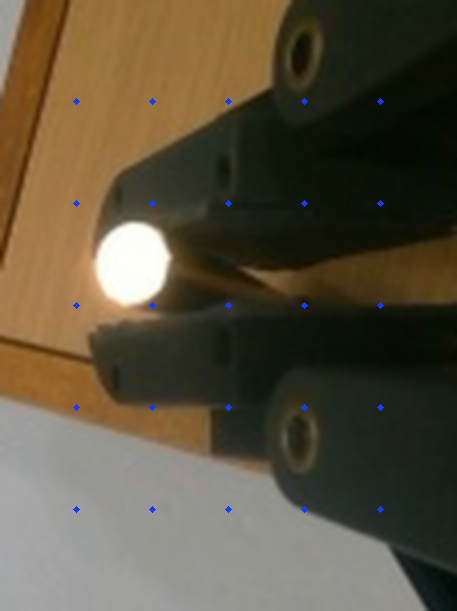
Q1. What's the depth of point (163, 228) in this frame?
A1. 9.9 cm

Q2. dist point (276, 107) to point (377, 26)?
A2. 1.9 cm

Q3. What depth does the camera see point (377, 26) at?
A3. 6.9 cm

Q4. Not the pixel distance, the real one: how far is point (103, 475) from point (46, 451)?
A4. 1.4 cm

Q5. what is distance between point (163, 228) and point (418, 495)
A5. 4.7 cm

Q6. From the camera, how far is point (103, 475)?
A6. 16.5 cm

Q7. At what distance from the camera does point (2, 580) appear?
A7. 17.2 cm

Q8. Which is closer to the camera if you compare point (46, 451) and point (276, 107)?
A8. point (276, 107)

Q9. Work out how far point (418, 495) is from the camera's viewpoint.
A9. 6.3 cm

